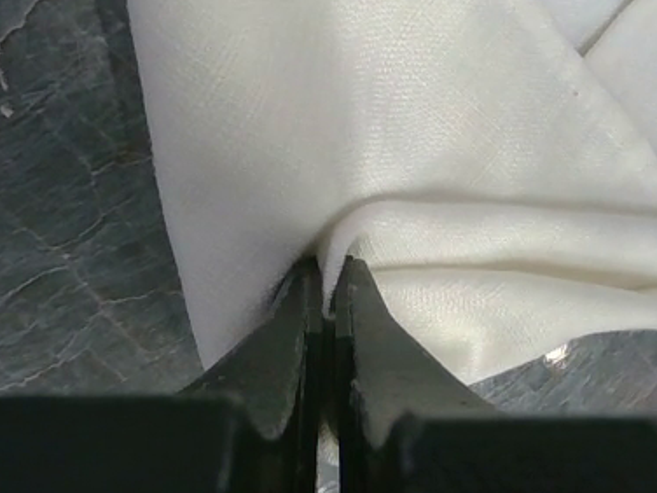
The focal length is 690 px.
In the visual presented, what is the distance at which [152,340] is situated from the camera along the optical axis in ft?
0.51

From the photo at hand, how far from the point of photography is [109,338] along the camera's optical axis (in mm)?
148

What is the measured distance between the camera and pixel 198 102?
0.422 feet

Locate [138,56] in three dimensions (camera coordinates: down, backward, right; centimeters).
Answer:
(-3.5, -12.3, -3.5)

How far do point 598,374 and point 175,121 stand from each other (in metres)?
0.20

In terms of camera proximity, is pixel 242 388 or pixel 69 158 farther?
pixel 69 158

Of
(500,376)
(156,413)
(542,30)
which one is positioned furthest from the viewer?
(500,376)

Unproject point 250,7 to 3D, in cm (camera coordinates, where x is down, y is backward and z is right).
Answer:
(-4.5, -12.6, -1.5)

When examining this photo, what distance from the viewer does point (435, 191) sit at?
6.59 inches

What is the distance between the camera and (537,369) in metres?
0.24

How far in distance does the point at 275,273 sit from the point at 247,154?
1.09 inches

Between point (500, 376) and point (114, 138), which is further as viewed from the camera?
point (500, 376)

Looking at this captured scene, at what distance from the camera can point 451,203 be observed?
0.557 feet

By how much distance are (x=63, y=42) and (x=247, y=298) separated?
0.210ft

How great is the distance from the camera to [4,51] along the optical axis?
0.370 feet

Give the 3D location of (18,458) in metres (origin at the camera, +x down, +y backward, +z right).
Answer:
(0.010, -0.034, -0.015)

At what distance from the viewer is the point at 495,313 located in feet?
0.60

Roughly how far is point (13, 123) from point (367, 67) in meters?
0.07

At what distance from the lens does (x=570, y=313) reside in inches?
7.70

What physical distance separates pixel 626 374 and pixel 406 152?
6.49 inches

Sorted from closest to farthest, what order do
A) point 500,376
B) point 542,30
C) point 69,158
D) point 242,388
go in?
1. point 242,388
2. point 69,158
3. point 542,30
4. point 500,376

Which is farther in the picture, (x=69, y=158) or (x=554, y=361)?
(x=554, y=361)

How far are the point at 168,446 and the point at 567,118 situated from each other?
168mm
